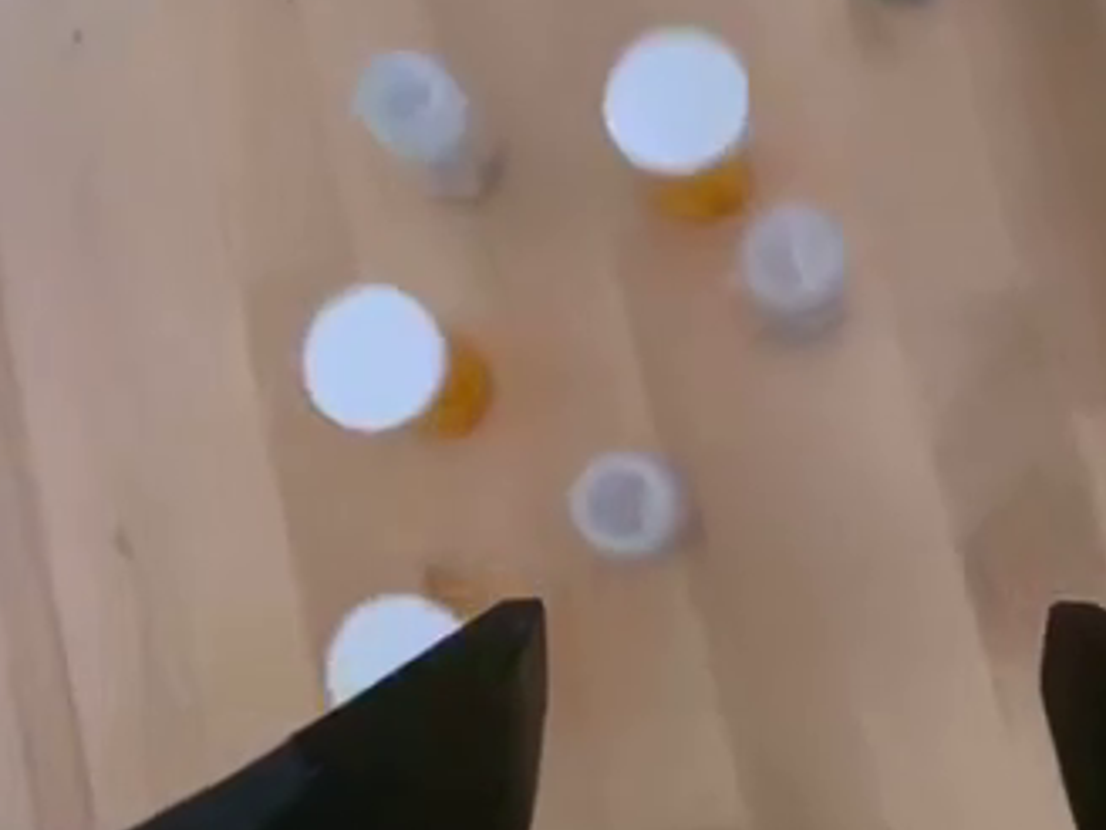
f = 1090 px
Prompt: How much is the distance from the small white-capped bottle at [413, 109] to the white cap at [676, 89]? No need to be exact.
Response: about 85 mm

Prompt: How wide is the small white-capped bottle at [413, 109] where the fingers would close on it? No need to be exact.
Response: about 31 mm

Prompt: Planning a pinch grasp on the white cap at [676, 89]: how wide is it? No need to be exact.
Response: about 43 mm

